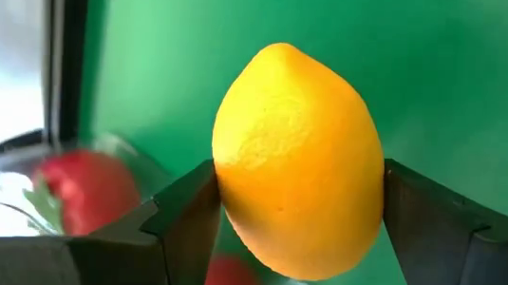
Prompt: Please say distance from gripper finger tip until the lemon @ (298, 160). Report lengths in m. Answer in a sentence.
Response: The gap from the gripper tips to the lemon @ (298, 160) is around 0.028m.

